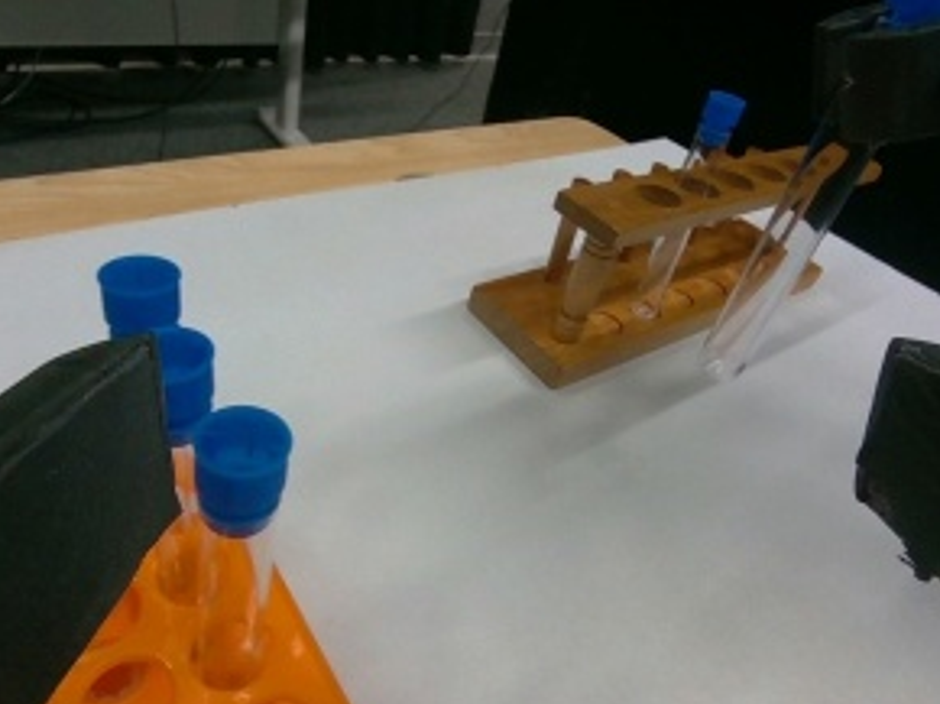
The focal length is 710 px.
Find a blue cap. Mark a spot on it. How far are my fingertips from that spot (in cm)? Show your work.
Where the fingertips would meet: pixel (507, 382), depth: about 11.4 cm
Blue cap: pixel (244, 439), depth: about 11.9 cm
Forward = object depth - fingertip depth = 11.9 - 11.4 = 0.5 cm
Right of the fingertips: about -4.4 cm
Down from the fingertips: about 1.0 cm
Straight-line distance = sqrt(forward^2 + right^2 + down^2) = sqrt(0.5^2 + (-4.4)^2 + 1.0^2) = 4.5 cm
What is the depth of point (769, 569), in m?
0.269
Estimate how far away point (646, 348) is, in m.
0.361
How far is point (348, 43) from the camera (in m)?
2.377
